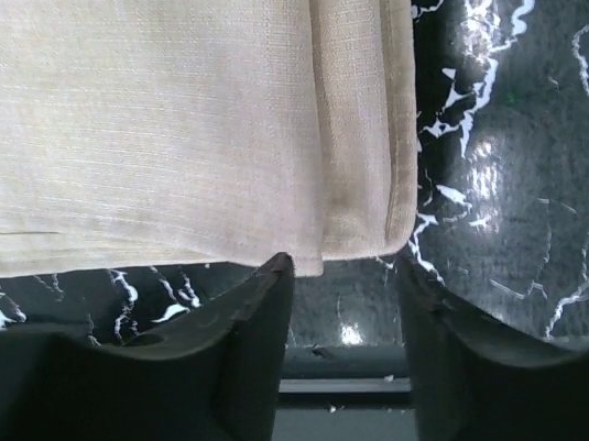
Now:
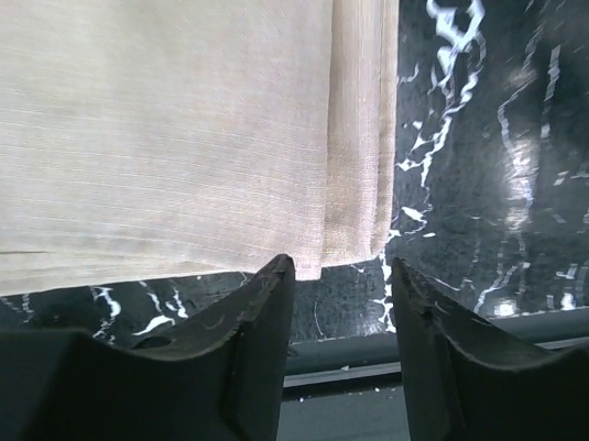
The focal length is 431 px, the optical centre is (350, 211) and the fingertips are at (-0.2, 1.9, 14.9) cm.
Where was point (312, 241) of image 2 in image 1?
[306, 228]
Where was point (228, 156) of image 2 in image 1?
[206, 125]
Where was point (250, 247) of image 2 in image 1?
[239, 234]
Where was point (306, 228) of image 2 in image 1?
[296, 211]
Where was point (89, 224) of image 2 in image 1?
[91, 205]
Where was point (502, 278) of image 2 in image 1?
out of view
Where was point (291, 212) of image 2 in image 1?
[277, 192]
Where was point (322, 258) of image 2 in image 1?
[331, 250]
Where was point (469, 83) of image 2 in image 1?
[522, 5]
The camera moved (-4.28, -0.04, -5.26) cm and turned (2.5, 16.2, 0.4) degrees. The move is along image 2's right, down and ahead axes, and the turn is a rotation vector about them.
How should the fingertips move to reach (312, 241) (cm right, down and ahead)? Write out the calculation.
Match in image 1: (306, 228)
Lens distortion: small
Without the rotation = (306, 228) rotated by (-2.5, -16.2, -0.4) degrees = (175, 250)
Parallax in x = 175 - 312 = -137 px
Pixels from centre = 175 - 350 = -175 px
Depth = (focal length * move right - pixels from centre * move ahead) / parallax = (431 * (-4.28) - (-175) * (-5.26)) / (-137) = (-1844.68 - 920.5) / (-137) = -2765.18 / (-137) = 20.2 cm
Right of the camera = (x - centre x) * depth / focal length = (312 - 350) * 20.2 / 431 = -1.8 cm
Down from the camera = (y - centre y) * depth / focal length = (241 - 211) * 20.2 / 431 = 1.4 cm
From the fingertips = (right, down, depth) - fingertips = (-1.8, 1.4, 20.2) - (-0.2, 1.9, 14.9) = (-1.6, -0.5, 5.3) cm
Between the fingers? no
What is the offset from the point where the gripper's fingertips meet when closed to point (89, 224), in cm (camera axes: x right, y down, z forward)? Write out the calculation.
Match in image 1: (91, 205)
Lens distortion: small
Without the rotation = (91, 205) rotated by (-2.5, -16.2, -0.4) degrees = (-116, 228)
Parallax in x = -116 - 89 = -205 px
Pixels from centre = -116 - 350 = -466 px
Depth = (focal length * move right - pixels from centre * move ahead) / parallax = (431 * (-4.28) - (-466) * (-5.26)) / (-205) = (-1844.68 - 2451.16) / (-205) = -4295.84 / (-205) = 21.0 cm
Right of the camera = (x - centre x) * depth / focal length = (89 - 350) * 21.0 / 431 = -12.7 cm
Down from the camera = (y - centre y) * depth / focal length = (224 - 211) * 21.0 / 431 = 0.6 cm
From the fingertips = (right, down, depth) - fingertips = (-12.7, 0.6, 21.0) - (-0.2, 1.9, 14.9) = (-12.5, -1.3, 6.1) cm
Between the fingers? no
